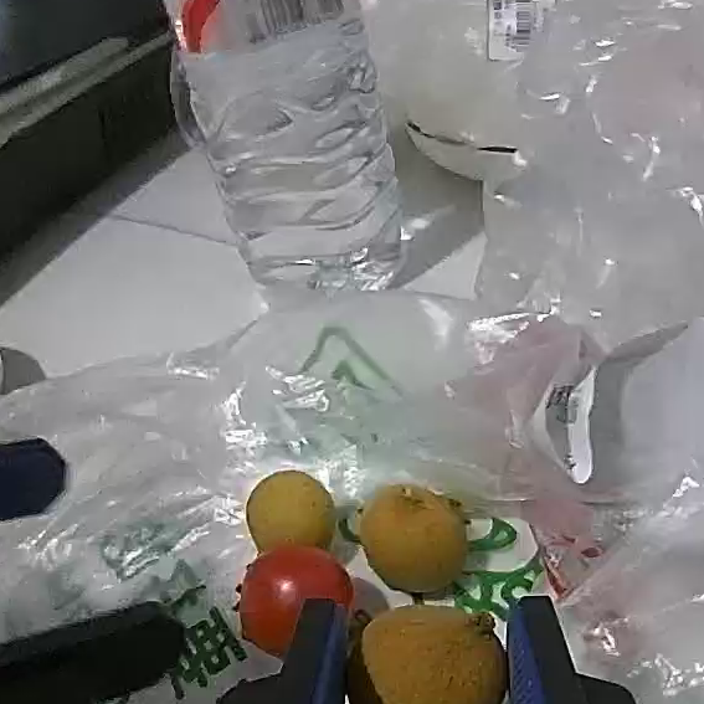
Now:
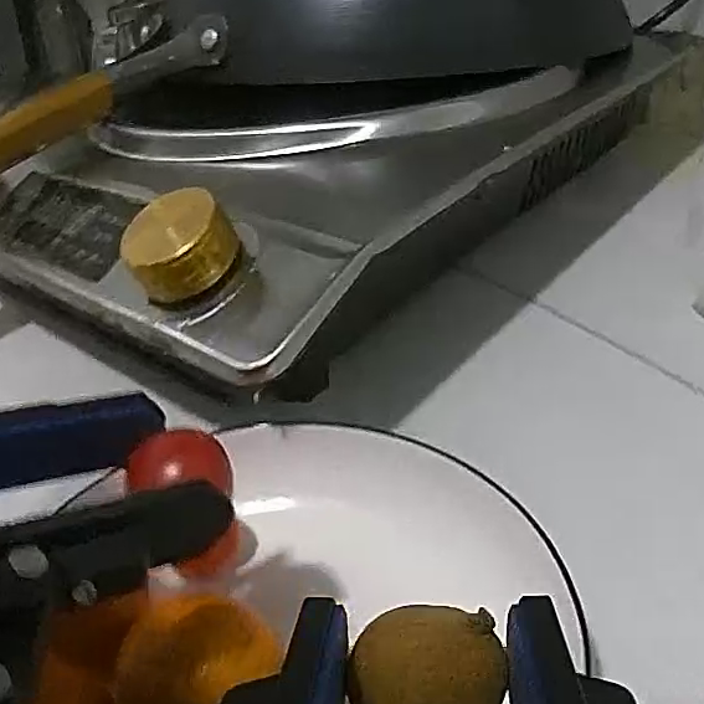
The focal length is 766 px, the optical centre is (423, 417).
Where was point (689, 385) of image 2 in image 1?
[205, 222]
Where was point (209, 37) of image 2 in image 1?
out of view
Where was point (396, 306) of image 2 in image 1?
[20, 239]
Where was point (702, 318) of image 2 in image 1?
hidden
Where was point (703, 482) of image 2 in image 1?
[182, 277]
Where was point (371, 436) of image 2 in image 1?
out of view
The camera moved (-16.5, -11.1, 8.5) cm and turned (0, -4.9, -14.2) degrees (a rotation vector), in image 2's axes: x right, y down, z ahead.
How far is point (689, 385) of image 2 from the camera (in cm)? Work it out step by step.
Same point in image 1: (205, 222)
Lens distortion: too large to triangulate
Estimated depth ≈ 30.7 cm
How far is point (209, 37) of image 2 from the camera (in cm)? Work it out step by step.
Same point in image 1: out of view, so can't triangulate
Estimated depth ≈ 34.1 cm
